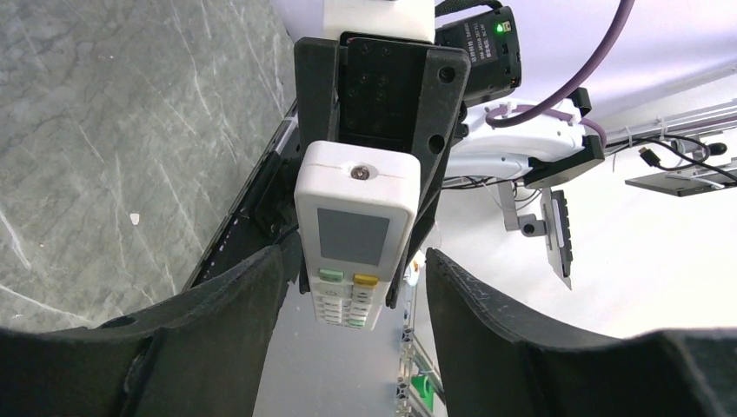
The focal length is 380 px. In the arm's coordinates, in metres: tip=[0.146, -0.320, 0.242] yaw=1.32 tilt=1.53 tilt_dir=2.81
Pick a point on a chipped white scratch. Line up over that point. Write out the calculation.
Chipped white scratch: at (47, 307)
Going straight down, the gripper lands at: (314, 263)
Gap right in the picture ≈ 0.002 m
Gap up in the picture ≈ 0.011 m (measured parallel to the ground, though from here the point appears below the landing spot)
Picture right, in the arm's axes = (cos(yaw), sin(yaw)) = (cos(1.32), sin(1.32)) = (0.248, 0.969)
Picture up, in the arm's axes = (-sin(yaw), cos(yaw)) = (-0.969, 0.248)
Move = gap right · picture right + gap up · picture up = 0.002 · (0.248, 0.969) + 0.011 · (-0.969, 0.248) = (-0.010, 0.005) m
Target = tip + move = (0.146, -0.320) + (-0.010, 0.005) = (0.136, -0.315) m
Length of the move = √((-0.010)² + 0.005²) = 0.011 m
Lined up to begin with (within 0.02 m)? 0.011 < 0.02, so yes
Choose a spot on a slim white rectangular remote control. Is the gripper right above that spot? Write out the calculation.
Slim white rectangular remote control: at (356, 193)
Going straight down, the gripper lands at: (314, 263)
Gap right in the picture ≈ -0.045 m (measured parallel to the ground, though from here the point appears right of the landing spot)
Gap up in the picture ≈ -0.007 m (measured parallel to the ground, though from here the point appears above the landing spot)
Picture right, in the arm's axes = (cos(yaw), sin(yaw)) = (cos(1.32), sin(1.32)) = (0.248, 0.969)
Picture up, in the arm's axes = (-sin(yaw), cos(yaw)) = (-0.969, 0.248)
Move = gap right · picture right + gap up · picture up = -0.045 · (0.248, 0.969) + (-0.007) · (-0.969, 0.248) = (-0.004, -0.045) m
Target = tip + move = (0.146, -0.320) + (-0.004, -0.045) = (0.142, -0.365) m
Length of the move = √((-0.004)² + (-0.045)²) = 0.045 m
Lined up (within 0.02 m)? 0.045 ≥ 0.02, so no
